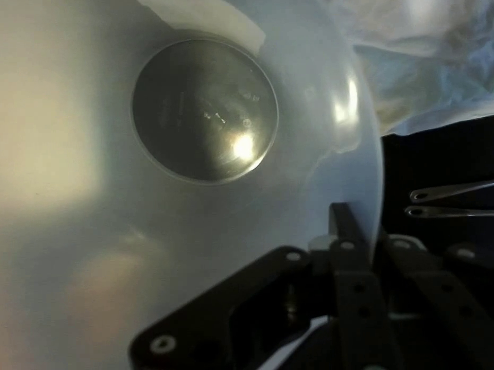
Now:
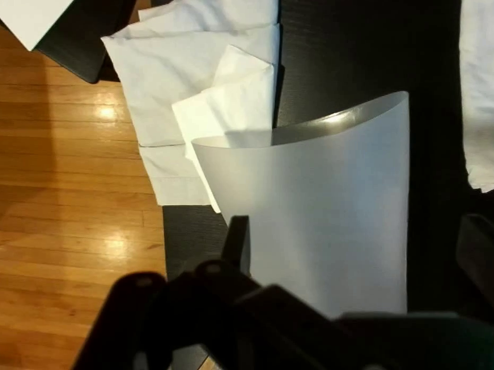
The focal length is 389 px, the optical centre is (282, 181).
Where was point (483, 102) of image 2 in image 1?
[351, 40]
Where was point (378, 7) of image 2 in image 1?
out of view
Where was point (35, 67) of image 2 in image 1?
out of view
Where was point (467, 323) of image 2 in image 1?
on the gripper
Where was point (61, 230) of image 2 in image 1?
out of view
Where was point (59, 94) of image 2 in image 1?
out of view
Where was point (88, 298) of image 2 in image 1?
out of view
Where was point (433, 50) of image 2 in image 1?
out of view
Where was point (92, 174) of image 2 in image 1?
out of view
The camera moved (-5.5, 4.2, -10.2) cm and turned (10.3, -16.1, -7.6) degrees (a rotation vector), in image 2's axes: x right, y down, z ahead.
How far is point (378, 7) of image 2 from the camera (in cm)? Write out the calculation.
Same point in image 1: out of view, so can't triangulate
Depth ≈ 50.3 cm
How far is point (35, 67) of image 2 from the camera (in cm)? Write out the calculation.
Same point in image 1: out of view, so can't triangulate
Depth ≈ 158.2 cm
